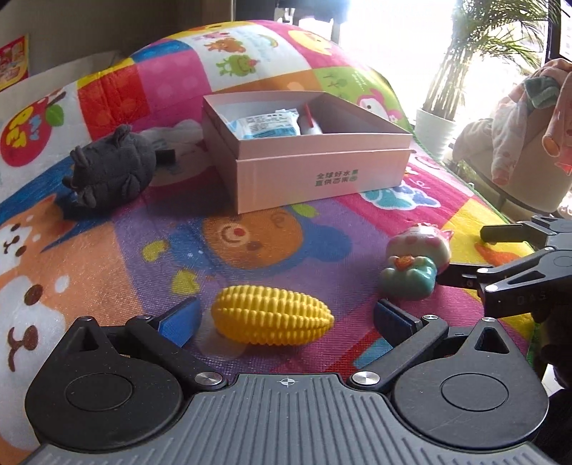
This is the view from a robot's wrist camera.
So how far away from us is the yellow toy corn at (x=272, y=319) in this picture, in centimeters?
Roughly 12.1 cm from the viewpoint.
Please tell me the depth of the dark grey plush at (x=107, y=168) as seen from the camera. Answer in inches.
The camera is 7.9 in from the dark grey plush at (x=107, y=168).
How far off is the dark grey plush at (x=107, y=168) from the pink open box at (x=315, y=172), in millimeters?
The distance is about 194 mm.
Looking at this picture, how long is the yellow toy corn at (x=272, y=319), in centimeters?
It's 6.8 cm long.
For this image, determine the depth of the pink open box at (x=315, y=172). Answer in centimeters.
It's 23.9 cm away.
